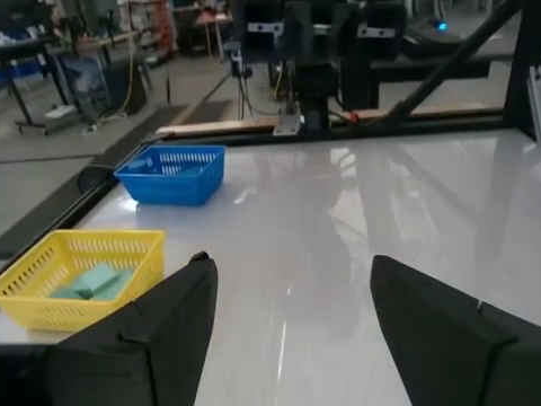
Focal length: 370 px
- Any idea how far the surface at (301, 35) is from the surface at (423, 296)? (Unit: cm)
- 41.6 cm.
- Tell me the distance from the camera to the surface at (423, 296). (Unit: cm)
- 7.9 cm.
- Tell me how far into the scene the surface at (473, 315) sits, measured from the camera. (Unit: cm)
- 6.9 cm.
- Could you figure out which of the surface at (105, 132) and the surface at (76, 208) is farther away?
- The surface at (105, 132).
